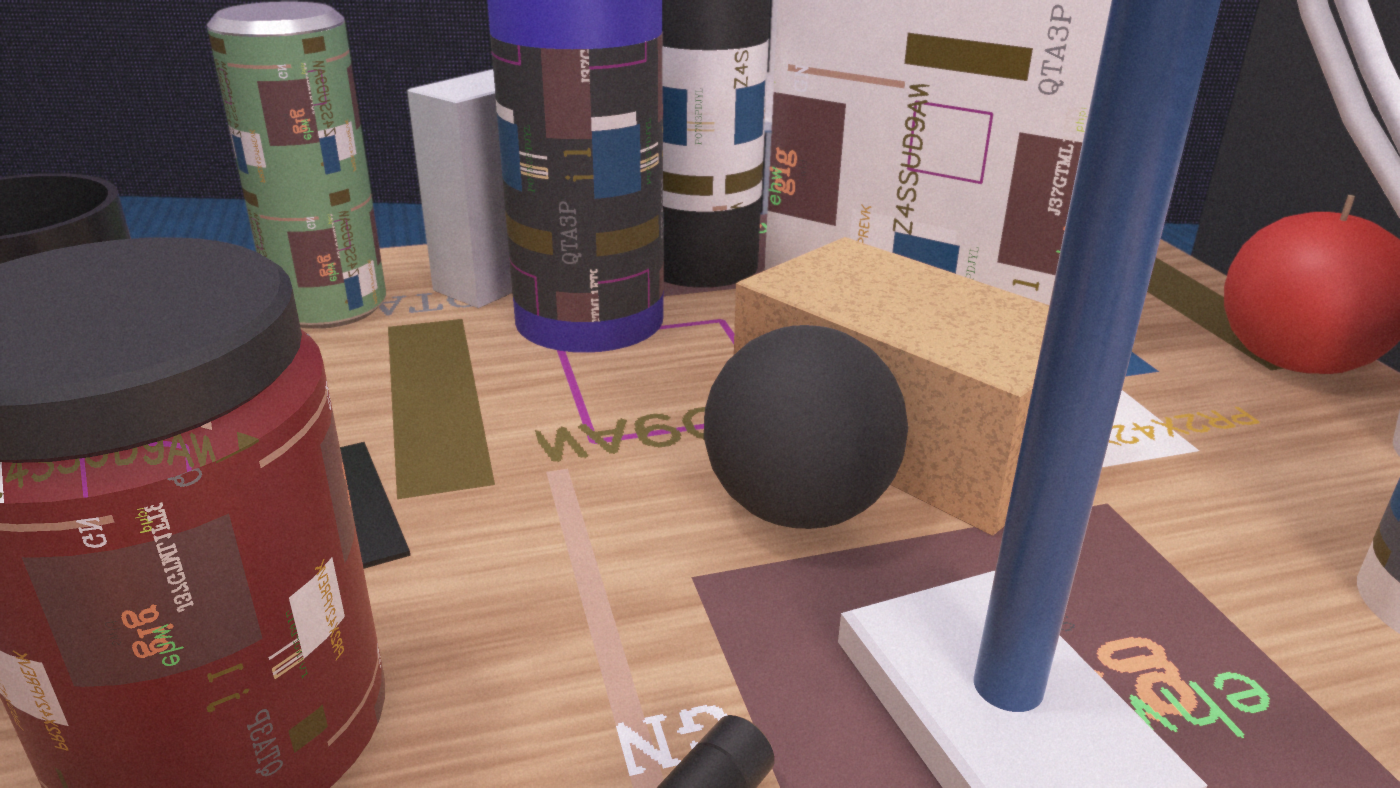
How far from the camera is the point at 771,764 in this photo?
0.250 meters

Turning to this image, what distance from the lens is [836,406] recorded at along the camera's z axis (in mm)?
306

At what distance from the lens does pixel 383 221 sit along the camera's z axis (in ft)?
9.374

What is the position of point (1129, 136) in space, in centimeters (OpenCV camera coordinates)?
(7.7, -4.6, 18.5)

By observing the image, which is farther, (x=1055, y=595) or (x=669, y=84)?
(x=669, y=84)

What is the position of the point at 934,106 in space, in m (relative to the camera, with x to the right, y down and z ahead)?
(0.102, -0.125, 0.446)

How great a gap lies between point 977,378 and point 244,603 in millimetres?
219

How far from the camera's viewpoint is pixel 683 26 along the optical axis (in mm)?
452

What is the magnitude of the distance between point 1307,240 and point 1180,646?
207mm

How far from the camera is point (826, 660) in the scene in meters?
0.293

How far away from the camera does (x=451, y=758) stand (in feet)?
0.857

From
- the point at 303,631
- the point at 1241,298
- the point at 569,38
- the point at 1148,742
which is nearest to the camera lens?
the point at 303,631

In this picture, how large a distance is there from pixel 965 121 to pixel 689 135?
0.124 meters

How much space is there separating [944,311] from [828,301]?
0.041 metres

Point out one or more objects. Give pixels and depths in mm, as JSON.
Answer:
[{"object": "can", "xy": [301, 153], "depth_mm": 425}]

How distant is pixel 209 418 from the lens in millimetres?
192

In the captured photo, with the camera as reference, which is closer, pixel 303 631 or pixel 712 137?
pixel 303 631

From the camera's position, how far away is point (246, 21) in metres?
0.401
